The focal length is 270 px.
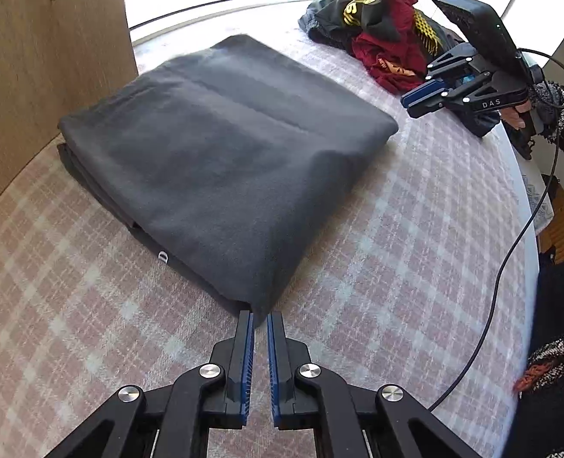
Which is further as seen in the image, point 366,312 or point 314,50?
point 314,50

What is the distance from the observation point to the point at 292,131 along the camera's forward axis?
0.725 feet

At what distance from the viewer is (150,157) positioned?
180 millimetres

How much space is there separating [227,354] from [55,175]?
24.0cm

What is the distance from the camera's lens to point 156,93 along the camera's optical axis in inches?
8.03

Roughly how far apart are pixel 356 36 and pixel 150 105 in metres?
0.404

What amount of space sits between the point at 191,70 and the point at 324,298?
259mm

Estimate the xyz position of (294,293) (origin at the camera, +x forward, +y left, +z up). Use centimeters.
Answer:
(18.4, -0.9, -4.5)

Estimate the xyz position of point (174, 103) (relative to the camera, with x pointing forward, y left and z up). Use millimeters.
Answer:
(203, 93, 113)

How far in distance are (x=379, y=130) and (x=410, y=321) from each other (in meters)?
0.189

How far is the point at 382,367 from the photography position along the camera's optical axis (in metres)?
0.170

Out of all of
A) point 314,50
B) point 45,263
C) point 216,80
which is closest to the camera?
point 45,263

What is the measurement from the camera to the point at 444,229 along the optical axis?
25.0 cm

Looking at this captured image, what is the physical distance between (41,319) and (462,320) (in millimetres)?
367

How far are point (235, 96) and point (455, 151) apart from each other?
346mm

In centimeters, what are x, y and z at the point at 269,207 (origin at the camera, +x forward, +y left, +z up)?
(18.1, 0.9, 1.5)

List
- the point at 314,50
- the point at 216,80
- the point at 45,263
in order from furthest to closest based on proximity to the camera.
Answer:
1. the point at 314,50
2. the point at 216,80
3. the point at 45,263

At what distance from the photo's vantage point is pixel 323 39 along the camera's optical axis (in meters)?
0.416

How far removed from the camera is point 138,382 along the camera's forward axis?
0.131m

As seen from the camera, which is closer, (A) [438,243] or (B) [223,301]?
(B) [223,301]

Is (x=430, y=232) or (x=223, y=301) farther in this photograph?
(x=430, y=232)

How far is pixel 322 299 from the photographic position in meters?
0.186

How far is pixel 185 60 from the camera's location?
0.238 meters
